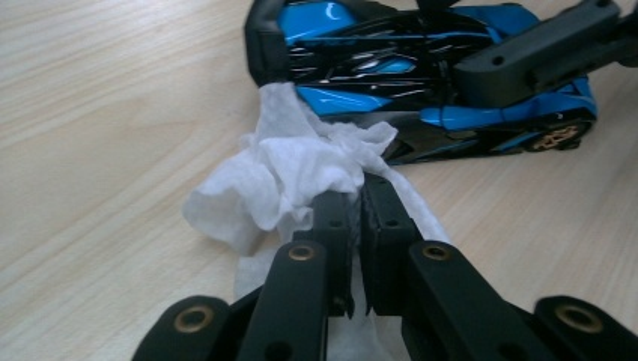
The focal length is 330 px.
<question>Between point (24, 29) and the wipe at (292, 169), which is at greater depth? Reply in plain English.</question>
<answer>Point (24, 29), by depth.</answer>
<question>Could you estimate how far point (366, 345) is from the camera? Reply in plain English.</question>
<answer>Around 8cm.</answer>
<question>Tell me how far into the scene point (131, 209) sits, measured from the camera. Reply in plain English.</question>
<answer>11cm, roughly.</answer>
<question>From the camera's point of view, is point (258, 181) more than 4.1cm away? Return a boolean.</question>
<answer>True</answer>
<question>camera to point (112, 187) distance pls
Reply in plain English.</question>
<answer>11cm, roughly.</answer>
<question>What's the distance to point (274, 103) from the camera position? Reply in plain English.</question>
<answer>It's about 10cm away.</answer>
